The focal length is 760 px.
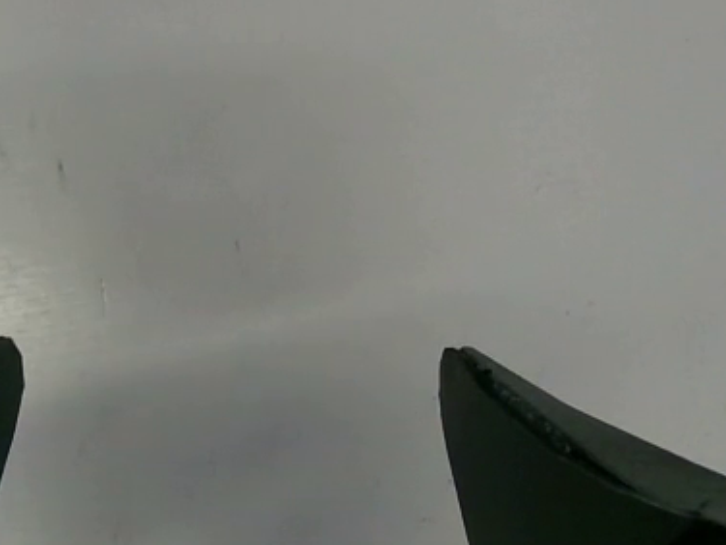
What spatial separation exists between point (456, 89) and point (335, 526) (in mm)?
221

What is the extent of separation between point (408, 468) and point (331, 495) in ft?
0.131

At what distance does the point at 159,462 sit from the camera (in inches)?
12.58

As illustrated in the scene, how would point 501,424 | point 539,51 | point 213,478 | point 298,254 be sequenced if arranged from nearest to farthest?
point 501,424
point 213,478
point 298,254
point 539,51

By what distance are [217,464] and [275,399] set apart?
0.127 ft

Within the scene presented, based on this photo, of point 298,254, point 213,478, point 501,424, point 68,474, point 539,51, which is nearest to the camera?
point 501,424

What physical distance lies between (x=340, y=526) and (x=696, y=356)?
21.5 cm

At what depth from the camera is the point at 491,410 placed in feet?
0.408

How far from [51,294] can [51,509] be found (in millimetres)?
90

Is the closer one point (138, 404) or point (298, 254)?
point (138, 404)

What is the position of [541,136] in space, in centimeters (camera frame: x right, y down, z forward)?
(9.1, -7.1, 40.8)

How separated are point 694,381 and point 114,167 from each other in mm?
319

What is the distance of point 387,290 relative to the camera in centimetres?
36.7

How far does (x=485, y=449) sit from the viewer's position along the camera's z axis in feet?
0.421

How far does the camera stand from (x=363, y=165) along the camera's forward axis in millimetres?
369

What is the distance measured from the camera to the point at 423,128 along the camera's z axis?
0.384 meters

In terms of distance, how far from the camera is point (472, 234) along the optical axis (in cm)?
38.7

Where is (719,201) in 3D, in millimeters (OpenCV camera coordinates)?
(195, -39, 445)

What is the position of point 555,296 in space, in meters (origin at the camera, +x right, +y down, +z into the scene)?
(0.096, 0.012, 0.401)

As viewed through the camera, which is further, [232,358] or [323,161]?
[323,161]

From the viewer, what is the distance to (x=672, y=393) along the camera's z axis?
0.421m

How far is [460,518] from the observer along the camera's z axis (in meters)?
0.369

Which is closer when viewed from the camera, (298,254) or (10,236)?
(10,236)
